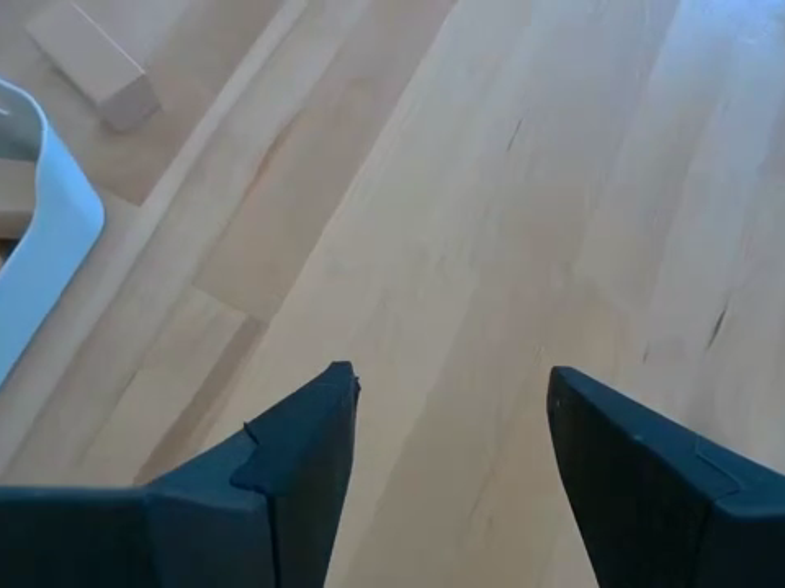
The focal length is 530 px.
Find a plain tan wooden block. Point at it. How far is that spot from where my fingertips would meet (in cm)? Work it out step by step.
Where the fingertips would meet: pixel (454, 392), depth ≈ 11.0 cm
Plain tan wooden block: pixel (103, 72), depth ≈ 27.5 cm
Ahead = object depth - fingertip depth = 27.5 - 11.0 = 16.5 cm
Right of the fingertips ≈ -16.8 cm
Down from the fingertips ≈ -13.9 cm
Straight-line distance = √(ahead² + right² + down²) = √(16.5² + (-16.8)² + (-13.9)²) = 27.3 cm
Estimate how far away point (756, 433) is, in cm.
31.1
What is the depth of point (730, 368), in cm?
31.8
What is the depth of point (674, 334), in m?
0.319
